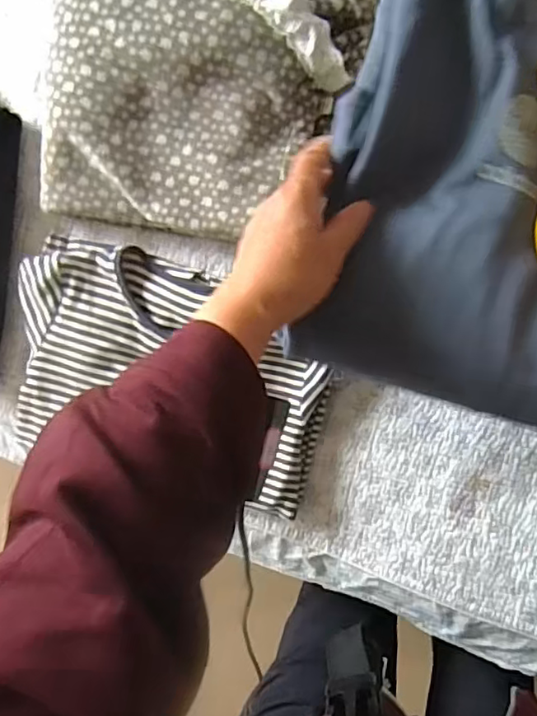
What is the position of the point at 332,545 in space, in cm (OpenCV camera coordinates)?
(6.8, 19.8, 60.8)

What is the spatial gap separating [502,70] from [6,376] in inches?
20.98

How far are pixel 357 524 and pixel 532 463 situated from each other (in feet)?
0.623

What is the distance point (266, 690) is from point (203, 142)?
1.705 ft

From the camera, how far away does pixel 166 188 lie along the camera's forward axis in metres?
0.548

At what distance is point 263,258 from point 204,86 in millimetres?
252

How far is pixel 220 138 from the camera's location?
0.541 meters

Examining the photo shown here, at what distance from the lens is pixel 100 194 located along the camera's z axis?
0.569m

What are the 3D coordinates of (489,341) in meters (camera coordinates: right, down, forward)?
(0.152, -0.011, 0.392)

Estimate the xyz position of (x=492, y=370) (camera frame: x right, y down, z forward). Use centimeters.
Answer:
(15.5, 0.9, 39.5)

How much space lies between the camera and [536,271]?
1.276ft

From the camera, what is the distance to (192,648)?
284 mm

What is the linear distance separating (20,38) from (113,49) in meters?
0.136

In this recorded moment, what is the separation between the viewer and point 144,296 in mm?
578

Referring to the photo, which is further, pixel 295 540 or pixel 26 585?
pixel 295 540

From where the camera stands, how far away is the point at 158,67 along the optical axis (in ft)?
1.740

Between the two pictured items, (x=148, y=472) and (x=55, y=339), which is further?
(x=55, y=339)

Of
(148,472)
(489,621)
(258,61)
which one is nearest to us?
(148,472)

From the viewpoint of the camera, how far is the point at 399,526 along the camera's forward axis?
23.10 inches

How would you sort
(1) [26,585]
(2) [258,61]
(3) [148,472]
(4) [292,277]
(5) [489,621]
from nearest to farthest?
(1) [26,585]
(3) [148,472]
(4) [292,277]
(2) [258,61]
(5) [489,621]

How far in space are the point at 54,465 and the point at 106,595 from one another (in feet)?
0.221

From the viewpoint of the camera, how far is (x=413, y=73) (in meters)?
0.383
